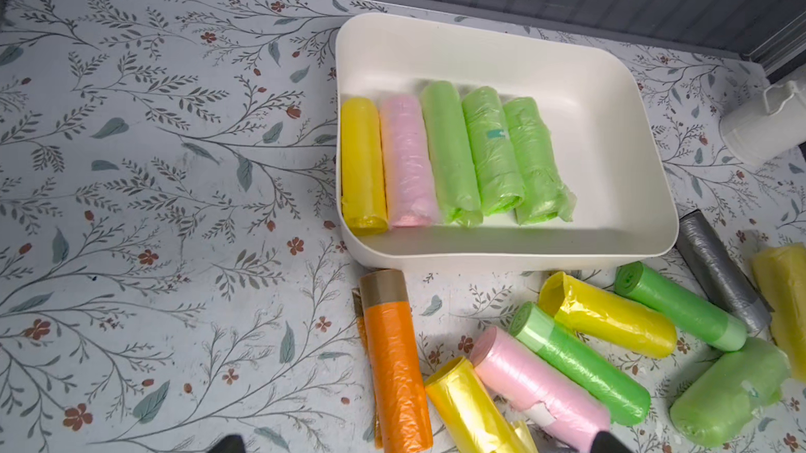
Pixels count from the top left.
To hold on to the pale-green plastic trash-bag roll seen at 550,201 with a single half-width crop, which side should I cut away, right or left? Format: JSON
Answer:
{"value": "left"}
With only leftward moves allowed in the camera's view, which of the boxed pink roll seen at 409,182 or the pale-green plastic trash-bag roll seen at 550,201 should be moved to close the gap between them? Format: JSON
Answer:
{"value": "the pale-green plastic trash-bag roll"}
